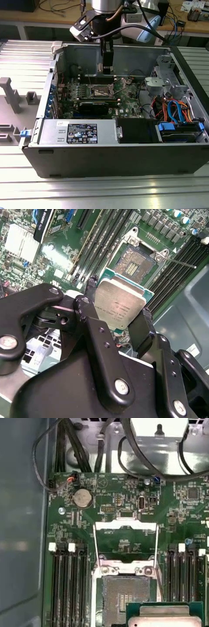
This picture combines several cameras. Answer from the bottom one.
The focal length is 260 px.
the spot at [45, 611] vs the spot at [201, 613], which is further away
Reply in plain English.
Between the spot at [45, 611] and the spot at [201, 613], the object deeper in the scene is the spot at [45, 611].
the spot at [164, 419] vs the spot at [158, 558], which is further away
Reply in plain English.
Between the spot at [164, 419] and the spot at [158, 558], the object deeper in the scene is the spot at [158, 558].
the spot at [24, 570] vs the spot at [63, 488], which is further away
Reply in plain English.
Between the spot at [24, 570] and the spot at [63, 488], the object deeper in the scene is the spot at [63, 488].
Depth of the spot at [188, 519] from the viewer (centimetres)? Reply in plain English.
In camera coordinates, the spot at [188, 519] has a depth of 28.1cm.
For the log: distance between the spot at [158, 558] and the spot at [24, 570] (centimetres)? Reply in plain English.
The straight-line distance between the spot at [158, 558] and the spot at [24, 570] is 13.5cm.
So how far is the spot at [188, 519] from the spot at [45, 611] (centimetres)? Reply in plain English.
The spot at [188, 519] and the spot at [45, 611] sit about 18.6cm from each other.
